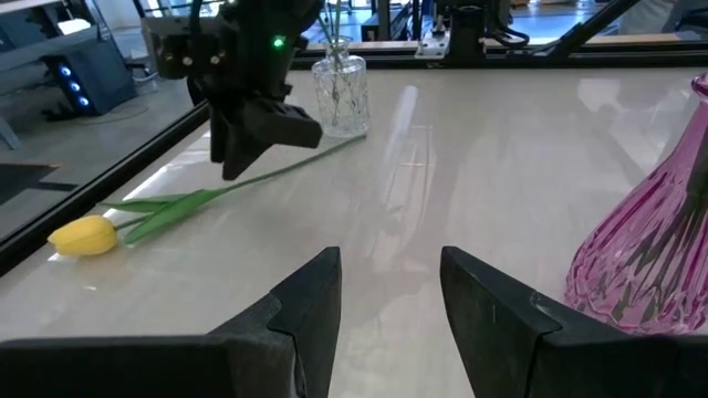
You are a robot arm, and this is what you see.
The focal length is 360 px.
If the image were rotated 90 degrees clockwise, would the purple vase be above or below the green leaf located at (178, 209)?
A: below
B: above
A

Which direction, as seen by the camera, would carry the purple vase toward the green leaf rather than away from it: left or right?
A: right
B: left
B

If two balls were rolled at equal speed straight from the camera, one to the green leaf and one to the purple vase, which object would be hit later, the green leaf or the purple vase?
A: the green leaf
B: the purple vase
A

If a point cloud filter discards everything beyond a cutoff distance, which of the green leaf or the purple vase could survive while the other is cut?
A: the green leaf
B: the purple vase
B

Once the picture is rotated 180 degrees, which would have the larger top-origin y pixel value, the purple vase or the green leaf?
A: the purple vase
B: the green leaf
B

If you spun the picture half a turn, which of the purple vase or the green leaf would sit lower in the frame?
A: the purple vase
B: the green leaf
B

